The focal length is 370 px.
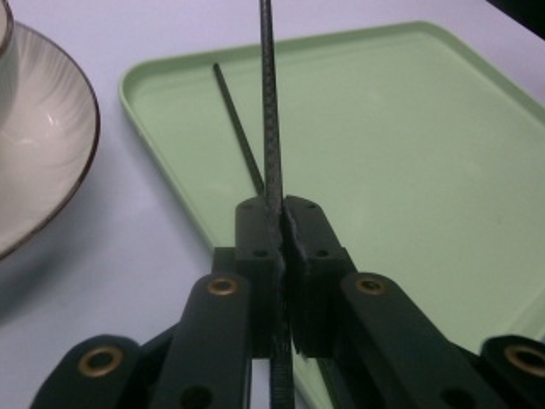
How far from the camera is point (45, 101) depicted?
0.606 feet

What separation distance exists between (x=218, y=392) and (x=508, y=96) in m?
0.452

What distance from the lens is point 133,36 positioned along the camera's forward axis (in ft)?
0.877

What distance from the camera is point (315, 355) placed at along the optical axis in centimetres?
8.0

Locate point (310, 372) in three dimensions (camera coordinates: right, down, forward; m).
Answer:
(0.017, 0.076, 0.168)

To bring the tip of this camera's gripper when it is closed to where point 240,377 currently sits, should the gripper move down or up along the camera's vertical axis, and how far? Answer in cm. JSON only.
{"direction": "down", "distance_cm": 1.8}

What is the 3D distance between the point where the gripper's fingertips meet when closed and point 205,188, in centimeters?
10.3

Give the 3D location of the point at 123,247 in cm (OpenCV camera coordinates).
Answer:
(-7.3, 2.1, 17.4)

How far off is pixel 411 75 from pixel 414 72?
0.035ft

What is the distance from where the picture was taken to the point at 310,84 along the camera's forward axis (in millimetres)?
299

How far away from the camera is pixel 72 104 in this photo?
0.181 meters

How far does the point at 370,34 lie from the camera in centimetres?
37.2

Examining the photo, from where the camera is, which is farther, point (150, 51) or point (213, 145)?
point (150, 51)

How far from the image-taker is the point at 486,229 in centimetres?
27.1

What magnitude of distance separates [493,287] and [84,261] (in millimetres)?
238

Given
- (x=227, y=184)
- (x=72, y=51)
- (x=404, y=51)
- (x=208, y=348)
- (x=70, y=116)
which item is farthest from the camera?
(x=404, y=51)

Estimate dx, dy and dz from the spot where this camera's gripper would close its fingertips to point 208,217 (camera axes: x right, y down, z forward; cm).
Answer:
(-3.5, 0.0, 8.4)

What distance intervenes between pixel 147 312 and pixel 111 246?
0.123ft

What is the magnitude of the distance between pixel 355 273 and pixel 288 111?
0.687ft

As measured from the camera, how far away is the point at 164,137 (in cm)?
21.8

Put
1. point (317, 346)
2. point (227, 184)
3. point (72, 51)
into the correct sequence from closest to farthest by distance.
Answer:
point (317, 346), point (227, 184), point (72, 51)

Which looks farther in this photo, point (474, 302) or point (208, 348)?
point (474, 302)

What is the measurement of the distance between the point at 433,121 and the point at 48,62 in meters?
0.294

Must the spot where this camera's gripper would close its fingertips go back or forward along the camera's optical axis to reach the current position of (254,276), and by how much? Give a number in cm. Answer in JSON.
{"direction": "back", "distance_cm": 3.5}

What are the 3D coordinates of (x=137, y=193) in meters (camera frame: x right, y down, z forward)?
(-0.074, -0.006, 0.194)

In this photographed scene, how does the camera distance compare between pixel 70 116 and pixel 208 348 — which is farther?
pixel 70 116

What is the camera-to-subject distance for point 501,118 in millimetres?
374
